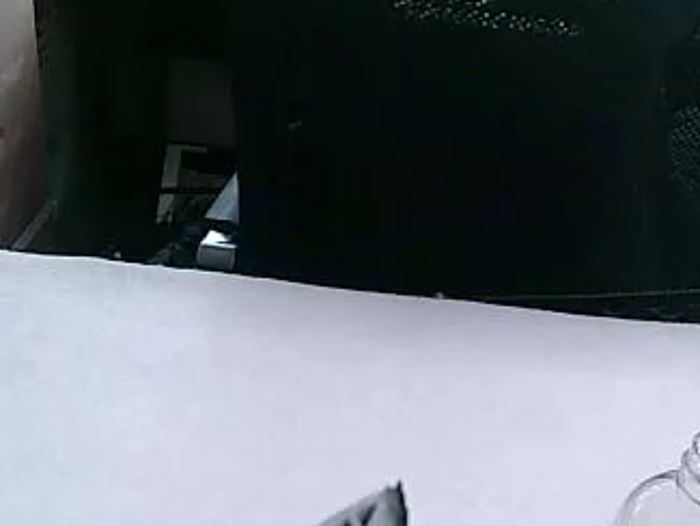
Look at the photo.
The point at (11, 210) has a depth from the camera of 1378mm.
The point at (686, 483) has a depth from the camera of 228mm.
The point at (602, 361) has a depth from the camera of 457mm.
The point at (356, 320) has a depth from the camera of 472mm.
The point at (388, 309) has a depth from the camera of 482mm.
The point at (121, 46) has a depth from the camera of 1777mm.
